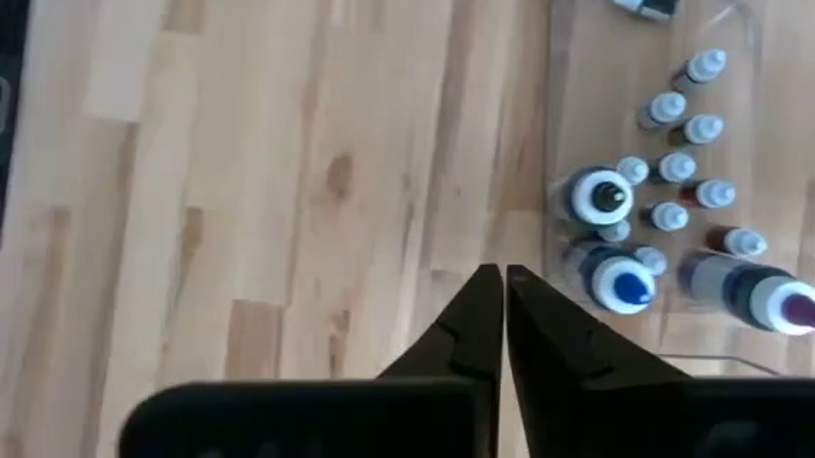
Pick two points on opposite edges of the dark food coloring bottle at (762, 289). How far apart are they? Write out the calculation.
True size ≈ 3.3 cm
Opposite edges: (753, 325), (768, 266)
Apparent size = √((768 − 753)² + (325 − 266)²) = 61 px
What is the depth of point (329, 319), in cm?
33.5
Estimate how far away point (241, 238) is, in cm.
33.8
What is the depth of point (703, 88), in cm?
32.6
